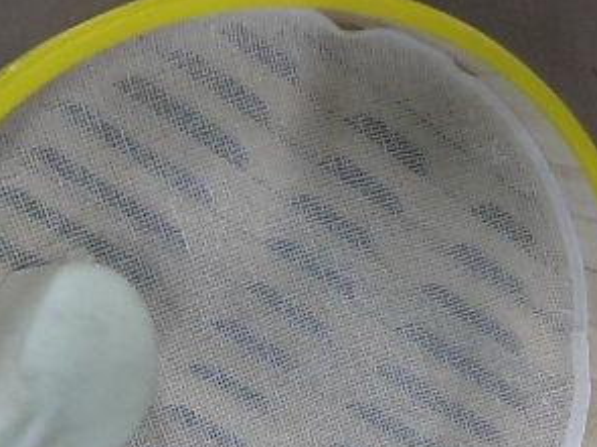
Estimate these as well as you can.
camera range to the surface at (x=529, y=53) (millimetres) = 319
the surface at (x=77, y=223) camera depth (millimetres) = 244
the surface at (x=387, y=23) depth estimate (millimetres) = 253
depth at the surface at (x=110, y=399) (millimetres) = 249
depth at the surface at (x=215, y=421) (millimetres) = 267
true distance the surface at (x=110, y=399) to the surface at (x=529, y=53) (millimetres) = 178
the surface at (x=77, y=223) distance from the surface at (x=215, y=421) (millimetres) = 70
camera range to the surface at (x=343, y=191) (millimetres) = 273
